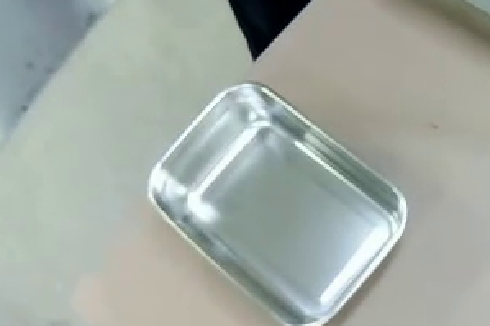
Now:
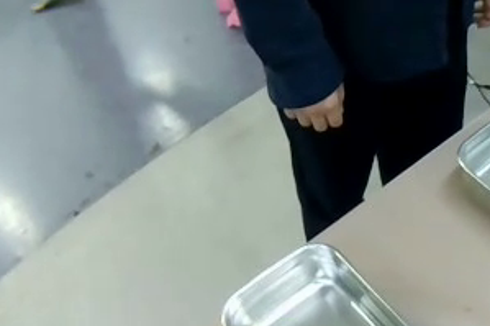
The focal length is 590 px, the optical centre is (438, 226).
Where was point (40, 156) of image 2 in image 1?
out of view
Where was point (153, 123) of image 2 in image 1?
out of view
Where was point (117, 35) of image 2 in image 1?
out of view
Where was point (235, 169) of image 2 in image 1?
[174, 18]
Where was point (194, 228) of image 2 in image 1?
[144, 89]
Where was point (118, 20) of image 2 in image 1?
out of view
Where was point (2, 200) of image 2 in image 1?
out of view
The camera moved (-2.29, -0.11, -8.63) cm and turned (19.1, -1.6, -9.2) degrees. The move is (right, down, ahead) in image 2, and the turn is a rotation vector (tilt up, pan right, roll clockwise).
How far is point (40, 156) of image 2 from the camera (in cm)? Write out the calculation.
In image 1: out of view, so can't triangulate
Depth by eye ≈ 183.5 cm
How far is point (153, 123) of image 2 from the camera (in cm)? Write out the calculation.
In image 1: out of view, so can't triangulate
Depth by eye ≈ 191.7 cm
